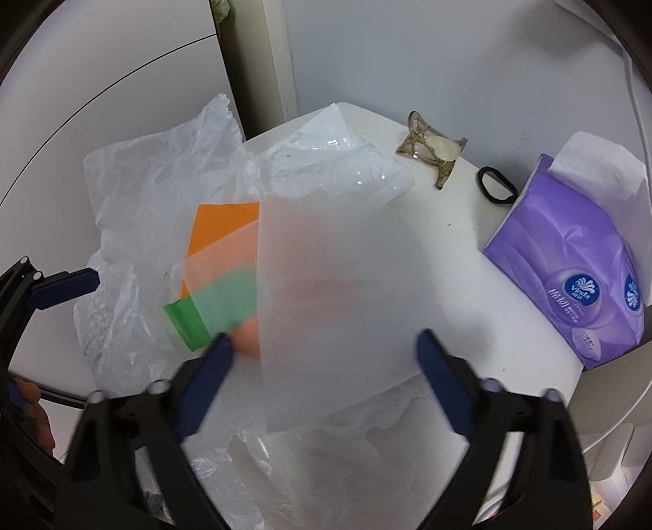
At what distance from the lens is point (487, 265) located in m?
0.133

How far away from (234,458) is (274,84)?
0.435m

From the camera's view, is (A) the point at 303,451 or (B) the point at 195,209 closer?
(A) the point at 303,451

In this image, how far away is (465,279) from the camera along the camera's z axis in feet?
0.430

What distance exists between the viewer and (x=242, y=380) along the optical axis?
115 millimetres

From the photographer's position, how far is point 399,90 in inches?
7.82

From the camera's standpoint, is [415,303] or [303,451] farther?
[415,303]

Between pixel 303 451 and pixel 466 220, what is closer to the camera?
pixel 303 451

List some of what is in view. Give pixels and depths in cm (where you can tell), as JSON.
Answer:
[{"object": "purple tissue pack", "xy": [571, 269]}, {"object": "black hair tie", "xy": [495, 186]}, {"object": "translucent white sheet", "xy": [346, 294], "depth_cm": 12.8}]

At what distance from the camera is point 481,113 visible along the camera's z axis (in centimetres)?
15.1

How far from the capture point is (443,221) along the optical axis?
0.496 ft

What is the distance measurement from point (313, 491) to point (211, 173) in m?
0.188

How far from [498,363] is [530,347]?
0.027 meters

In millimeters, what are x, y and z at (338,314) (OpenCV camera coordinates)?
(8, 20, 123)

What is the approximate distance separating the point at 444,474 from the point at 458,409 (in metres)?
0.061

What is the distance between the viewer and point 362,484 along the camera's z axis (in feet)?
0.287

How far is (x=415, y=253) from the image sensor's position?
0.142 meters

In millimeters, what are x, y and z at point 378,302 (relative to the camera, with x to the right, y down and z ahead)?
(29, 15, 128)
